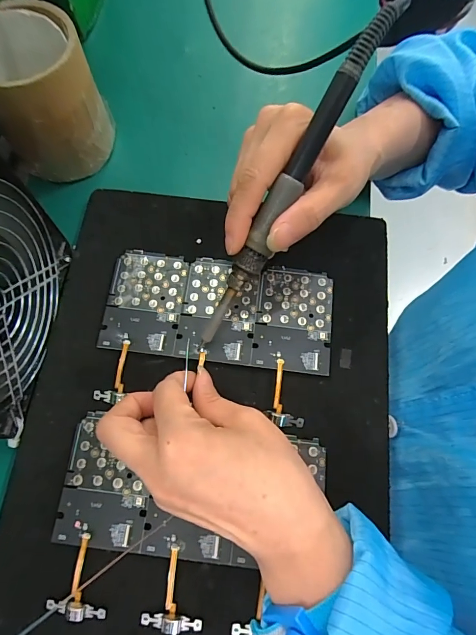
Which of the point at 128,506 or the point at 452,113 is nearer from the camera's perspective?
the point at 128,506

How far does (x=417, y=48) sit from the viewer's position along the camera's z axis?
0.276m

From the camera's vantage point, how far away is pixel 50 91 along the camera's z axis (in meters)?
0.245

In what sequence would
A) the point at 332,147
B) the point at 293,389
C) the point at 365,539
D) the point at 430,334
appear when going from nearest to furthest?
the point at 365,539 → the point at 332,147 → the point at 293,389 → the point at 430,334

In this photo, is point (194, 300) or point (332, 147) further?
point (194, 300)

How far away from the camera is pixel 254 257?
0.221 meters

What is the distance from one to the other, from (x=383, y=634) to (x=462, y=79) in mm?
342

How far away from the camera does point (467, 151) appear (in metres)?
0.290

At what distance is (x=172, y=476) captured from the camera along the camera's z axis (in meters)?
0.168

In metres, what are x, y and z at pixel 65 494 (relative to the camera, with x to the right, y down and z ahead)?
(-0.111, 0.114, 0.225)

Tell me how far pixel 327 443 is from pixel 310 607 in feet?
0.319

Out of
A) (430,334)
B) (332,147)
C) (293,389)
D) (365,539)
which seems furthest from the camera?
(430,334)

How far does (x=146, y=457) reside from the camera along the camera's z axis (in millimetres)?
181

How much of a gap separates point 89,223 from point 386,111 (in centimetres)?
24.4

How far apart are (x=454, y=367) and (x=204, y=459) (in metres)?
0.193

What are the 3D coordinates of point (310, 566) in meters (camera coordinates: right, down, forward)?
(0.034, 0.117, 0.167)

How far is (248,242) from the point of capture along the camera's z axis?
21.9 cm

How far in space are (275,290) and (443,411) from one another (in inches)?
5.83

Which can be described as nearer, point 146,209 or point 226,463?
point 226,463

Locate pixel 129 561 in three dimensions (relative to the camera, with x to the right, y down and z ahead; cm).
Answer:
(-6.7, 14.9, 21.4)

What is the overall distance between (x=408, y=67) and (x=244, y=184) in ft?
0.580

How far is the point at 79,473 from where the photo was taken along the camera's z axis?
0.229 meters

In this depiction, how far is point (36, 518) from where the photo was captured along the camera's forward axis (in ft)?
0.731
